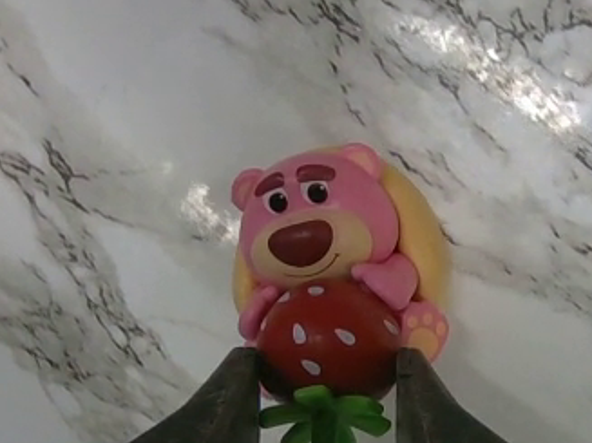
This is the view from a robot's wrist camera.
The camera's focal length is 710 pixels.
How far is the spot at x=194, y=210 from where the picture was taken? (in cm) 20.4
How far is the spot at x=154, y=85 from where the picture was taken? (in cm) 20.6
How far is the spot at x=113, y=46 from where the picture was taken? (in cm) 21.0
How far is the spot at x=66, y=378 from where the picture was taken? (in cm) 21.9
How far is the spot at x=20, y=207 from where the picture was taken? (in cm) 22.2
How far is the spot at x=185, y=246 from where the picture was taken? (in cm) 20.5
